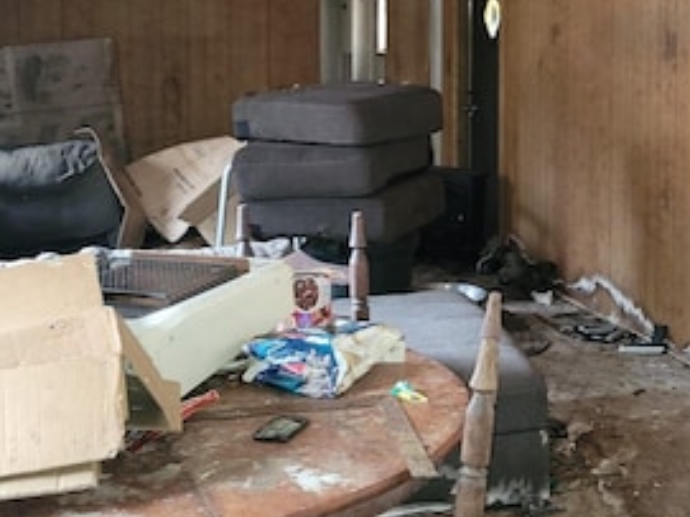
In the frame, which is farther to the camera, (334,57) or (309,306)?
(334,57)

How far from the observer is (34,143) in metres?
7.11

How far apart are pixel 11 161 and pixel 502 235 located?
2835 millimetres

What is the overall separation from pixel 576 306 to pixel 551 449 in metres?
1.97

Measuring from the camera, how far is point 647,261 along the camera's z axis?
516 cm

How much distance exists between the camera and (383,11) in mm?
8799

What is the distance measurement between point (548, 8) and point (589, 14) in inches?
19.5

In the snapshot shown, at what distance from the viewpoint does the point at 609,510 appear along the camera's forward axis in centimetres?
347

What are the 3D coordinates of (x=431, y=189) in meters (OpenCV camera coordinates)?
(0.42, -0.33, 5.46)

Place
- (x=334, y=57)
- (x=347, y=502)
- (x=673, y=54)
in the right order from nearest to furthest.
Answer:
1. (x=347, y=502)
2. (x=673, y=54)
3. (x=334, y=57)

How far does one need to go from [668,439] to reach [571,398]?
539mm

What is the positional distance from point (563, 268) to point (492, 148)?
55.5 inches

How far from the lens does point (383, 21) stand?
8.88 m

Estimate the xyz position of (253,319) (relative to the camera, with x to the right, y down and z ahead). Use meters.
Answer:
(-0.18, 0.12, 2.42)

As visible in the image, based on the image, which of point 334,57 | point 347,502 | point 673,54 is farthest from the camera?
point 334,57

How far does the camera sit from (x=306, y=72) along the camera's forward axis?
7.65 m

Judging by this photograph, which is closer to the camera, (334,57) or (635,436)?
(635,436)

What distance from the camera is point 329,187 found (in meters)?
4.89

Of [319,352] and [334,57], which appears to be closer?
[319,352]

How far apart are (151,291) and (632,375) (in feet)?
9.27

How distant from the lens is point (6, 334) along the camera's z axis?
2005mm

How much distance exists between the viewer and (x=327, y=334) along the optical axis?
245 centimetres

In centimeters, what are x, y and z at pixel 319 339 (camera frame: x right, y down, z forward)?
(-5, 16, 237)
